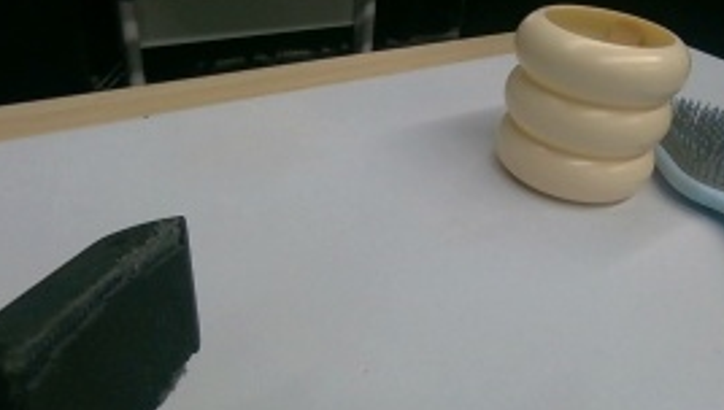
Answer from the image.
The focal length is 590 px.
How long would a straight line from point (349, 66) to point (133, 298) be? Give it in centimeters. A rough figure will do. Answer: about 51 cm
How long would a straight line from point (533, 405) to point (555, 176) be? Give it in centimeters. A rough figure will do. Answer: about 15 cm
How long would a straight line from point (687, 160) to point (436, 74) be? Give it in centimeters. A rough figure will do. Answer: about 22 cm
